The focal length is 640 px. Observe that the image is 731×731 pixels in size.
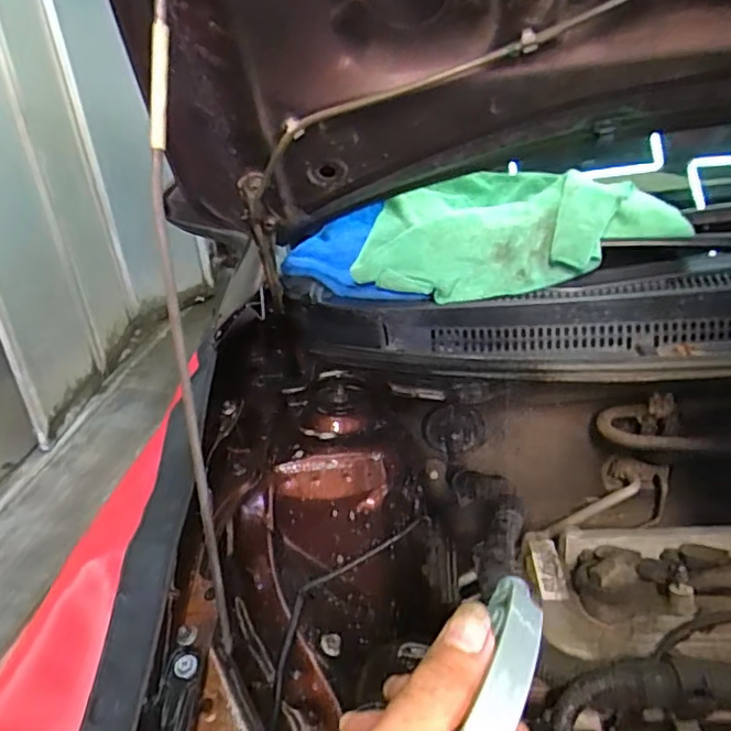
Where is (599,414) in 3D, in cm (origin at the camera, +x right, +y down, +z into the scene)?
(28.1, 5.9, 76.4)

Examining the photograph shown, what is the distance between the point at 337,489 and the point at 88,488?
1.74 metres

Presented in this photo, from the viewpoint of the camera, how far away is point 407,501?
2.338 ft

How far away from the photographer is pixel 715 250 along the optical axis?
66.6cm

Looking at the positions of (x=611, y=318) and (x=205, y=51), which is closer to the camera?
(x=205, y=51)

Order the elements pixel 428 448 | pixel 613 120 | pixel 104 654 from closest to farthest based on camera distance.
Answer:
pixel 104 654, pixel 613 120, pixel 428 448

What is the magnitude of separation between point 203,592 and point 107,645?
76 millimetres

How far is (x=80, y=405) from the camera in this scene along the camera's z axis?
249.4 cm

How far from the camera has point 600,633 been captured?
1.799 ft

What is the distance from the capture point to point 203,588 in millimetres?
505

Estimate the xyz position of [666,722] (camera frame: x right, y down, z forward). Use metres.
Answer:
(0.239, 0.284, 0.506)

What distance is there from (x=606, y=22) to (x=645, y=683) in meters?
0.51

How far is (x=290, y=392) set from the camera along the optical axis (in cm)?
74.4

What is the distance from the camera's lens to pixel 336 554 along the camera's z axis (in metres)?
0.68

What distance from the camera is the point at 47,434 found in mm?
2299

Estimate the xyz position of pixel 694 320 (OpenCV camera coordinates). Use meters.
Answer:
(0.319, -0.043, 0.619)

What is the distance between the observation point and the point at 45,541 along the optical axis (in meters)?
1.92

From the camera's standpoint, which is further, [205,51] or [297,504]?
[297,504]

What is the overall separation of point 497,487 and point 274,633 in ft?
0.94

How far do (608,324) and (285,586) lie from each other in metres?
0.42

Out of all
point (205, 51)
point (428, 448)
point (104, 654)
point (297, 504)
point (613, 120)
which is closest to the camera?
point (104, 654)

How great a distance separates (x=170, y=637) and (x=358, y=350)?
32.3 cm

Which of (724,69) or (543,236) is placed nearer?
(724,69)
